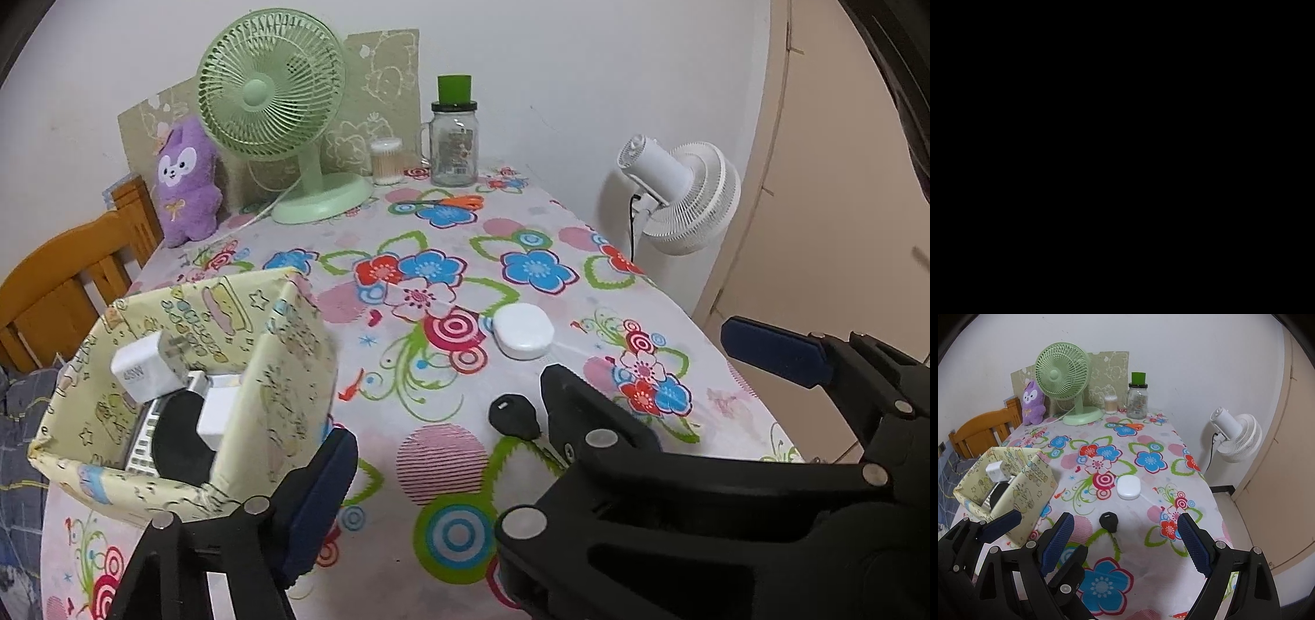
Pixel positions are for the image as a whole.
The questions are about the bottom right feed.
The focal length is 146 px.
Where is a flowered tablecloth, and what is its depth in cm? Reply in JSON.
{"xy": [1150, 561], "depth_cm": 18.6}
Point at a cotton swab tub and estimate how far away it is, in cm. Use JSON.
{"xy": [1110, 404], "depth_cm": 55.1}
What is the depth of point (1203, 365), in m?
0.467
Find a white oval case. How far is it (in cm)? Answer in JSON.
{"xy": [1128, 487], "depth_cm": 26.8}
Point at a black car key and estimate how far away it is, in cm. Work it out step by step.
Pixel: (1109, 522)
Edges: (1098, 519), (1118, 524)
Size in pixels = sqrt((1118 - 1098)^2 + (524 - 519)^2) = 21 px
Real size ≈ 3.3 cm
Depth = focal length * real size / size in pixels = 146 * 3.3 / 21 = 22.9 cm
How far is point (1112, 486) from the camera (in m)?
0.291
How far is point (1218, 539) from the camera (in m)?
0.201
